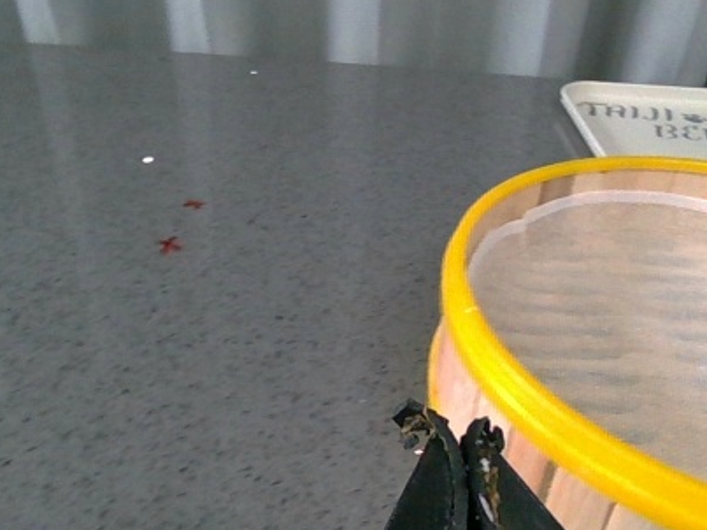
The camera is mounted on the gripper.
Looking at this photo, what's the depth of point column 416, row 27?
=> 0.652 meters
What's the range from the camera to point column 127, row 323?
=> 0.319 meters
what's the real distance point column 653, row 286 to point column 127, row 323
=> 0.234 meters
